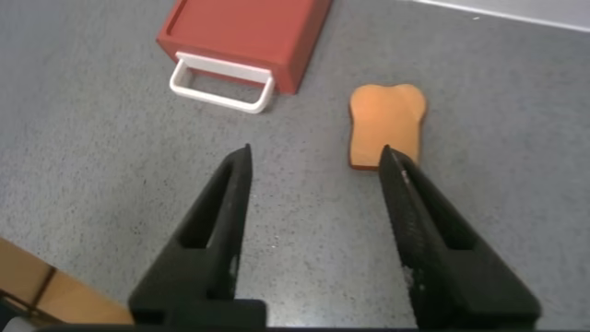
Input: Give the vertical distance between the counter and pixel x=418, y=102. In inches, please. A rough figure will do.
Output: Roughly 1 inch.
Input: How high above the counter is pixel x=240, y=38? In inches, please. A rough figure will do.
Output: Roughly 3 inches.
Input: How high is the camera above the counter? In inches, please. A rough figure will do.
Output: Roughly 15 inches.
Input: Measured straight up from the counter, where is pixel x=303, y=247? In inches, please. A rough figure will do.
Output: Roughly 0 inches.
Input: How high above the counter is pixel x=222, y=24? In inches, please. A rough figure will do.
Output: Roughly 3 inches.
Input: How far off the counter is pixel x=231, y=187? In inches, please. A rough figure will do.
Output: Roughly 11 inches.
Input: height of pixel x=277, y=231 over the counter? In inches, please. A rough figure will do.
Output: Roughly 0 inches.
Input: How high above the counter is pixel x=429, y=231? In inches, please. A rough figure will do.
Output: Roughly 11 inches.
